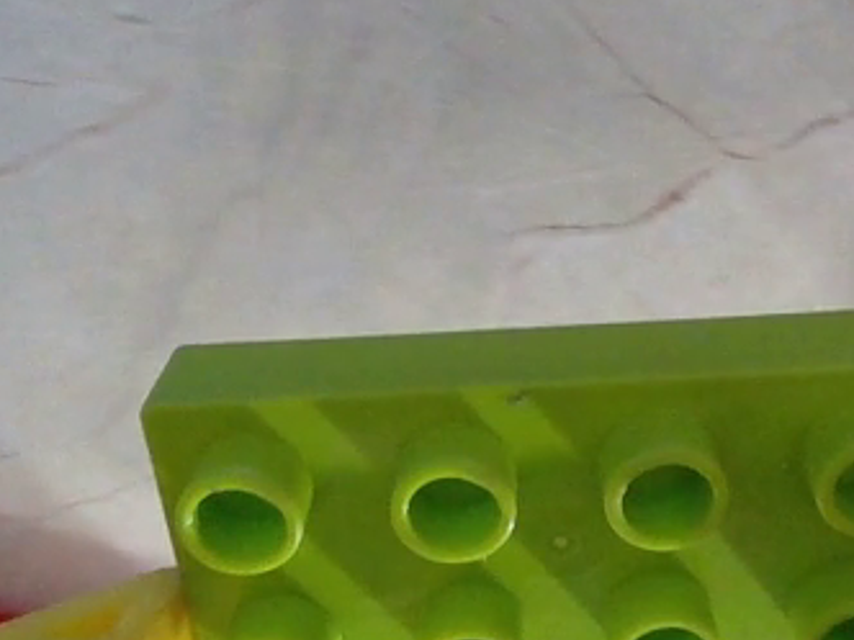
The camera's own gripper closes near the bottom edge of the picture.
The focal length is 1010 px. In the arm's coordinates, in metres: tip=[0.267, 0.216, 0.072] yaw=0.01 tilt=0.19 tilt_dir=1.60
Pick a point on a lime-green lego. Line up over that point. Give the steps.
Lime-green lego: at (554, 502)
Where the gripper would land: (570, 625)
Gap right in the picture: about -0.001 m
Gap up in the picture: about 0.017 m
Picture right, in the arm's axes = (cos(yaw), sin(yaw)) = (cos(0.01), sin(0.01)) = (1.000, 0.010)
Picture up, in the arm's axes = (-sin(yaw), cos(yaw)) = (-0.010, 1.000)
Move = gap right * picture right + gap up * picture up = -0.001 * (1.000, 0.010) + 0.017 * (-0.010, 1.000) = (-0.001, 0.017) m
Goal = tip + move = (0.267, 0.216) + (-0.001, 0.017) = (0.266, 0.233) m
Length of the move = sqrt((-0.001)^2 + 0.017^2) = 0.017 m
Already lined up (within 0.02 m)? 0.017 < 0.02, so yes
